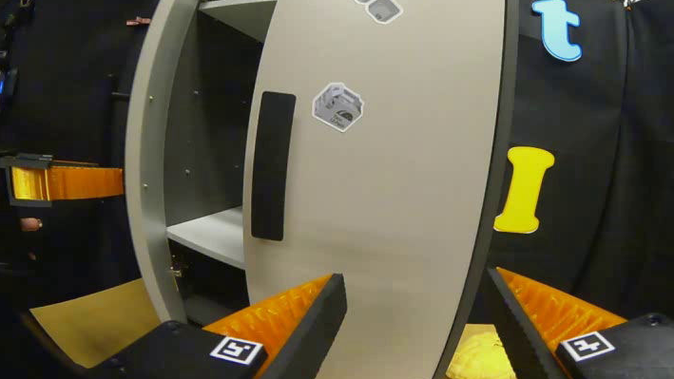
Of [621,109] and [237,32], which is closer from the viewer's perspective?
[237,32]

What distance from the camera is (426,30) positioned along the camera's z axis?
279 mm

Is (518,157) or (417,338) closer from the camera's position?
(417,338)

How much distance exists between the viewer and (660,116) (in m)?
0.54

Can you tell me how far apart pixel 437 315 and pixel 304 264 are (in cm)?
18.6

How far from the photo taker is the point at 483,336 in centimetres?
57.0

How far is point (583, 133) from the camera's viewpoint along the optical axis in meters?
0.74

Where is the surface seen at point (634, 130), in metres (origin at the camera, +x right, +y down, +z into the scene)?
(1.026, -0.186, 0.663)

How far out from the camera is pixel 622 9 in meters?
0.57

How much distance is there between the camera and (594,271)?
0.77 m

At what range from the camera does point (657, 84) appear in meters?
0.53

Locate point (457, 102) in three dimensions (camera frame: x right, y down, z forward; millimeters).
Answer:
(127, -105, 291)

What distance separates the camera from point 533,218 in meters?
0.83

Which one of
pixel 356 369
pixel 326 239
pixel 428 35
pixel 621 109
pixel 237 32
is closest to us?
pixel 428 35

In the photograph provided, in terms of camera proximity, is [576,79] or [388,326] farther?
[576,79]

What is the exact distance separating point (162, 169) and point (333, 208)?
1.072 feet

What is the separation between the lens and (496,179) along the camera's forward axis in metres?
0.30

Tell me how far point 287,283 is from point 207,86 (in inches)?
16.92

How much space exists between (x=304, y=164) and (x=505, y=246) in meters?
0.84

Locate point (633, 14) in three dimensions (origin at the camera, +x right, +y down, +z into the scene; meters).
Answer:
(1.102, -0.725, 0.538)

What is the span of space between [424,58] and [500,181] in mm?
179

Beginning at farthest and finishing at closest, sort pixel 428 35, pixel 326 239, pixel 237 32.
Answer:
pixel 237 32 → pixel 326 239 → pixel 428 35

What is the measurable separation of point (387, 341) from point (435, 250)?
183mm
